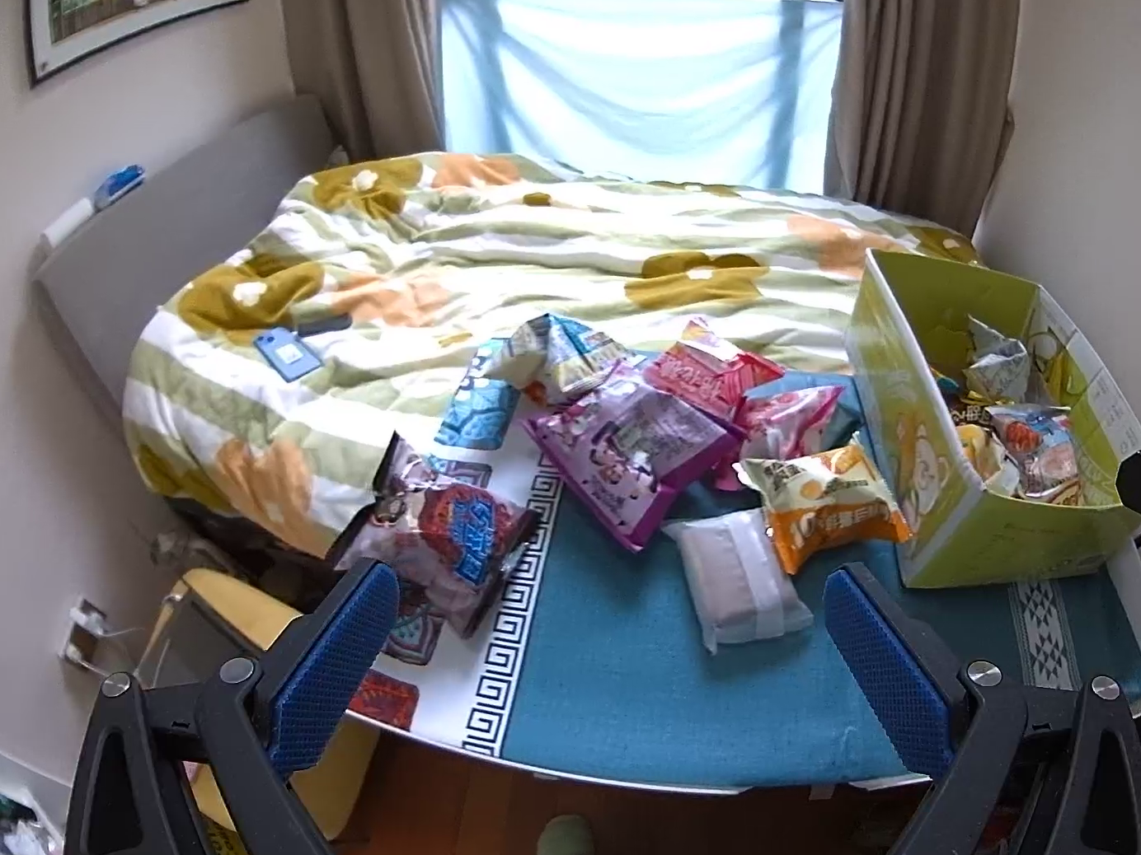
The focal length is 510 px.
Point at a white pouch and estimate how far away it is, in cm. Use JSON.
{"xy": [734, 588], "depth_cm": 31.7}
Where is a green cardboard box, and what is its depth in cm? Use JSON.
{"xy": [919, 444], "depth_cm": 31.9}
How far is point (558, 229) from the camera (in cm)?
103.6
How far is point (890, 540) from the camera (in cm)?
33.3
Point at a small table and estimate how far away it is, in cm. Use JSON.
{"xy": [614, 769], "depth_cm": 26.1}
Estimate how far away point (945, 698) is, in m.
0.060
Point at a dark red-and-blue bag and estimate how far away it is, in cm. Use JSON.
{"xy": [441, 530], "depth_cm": 30.4}
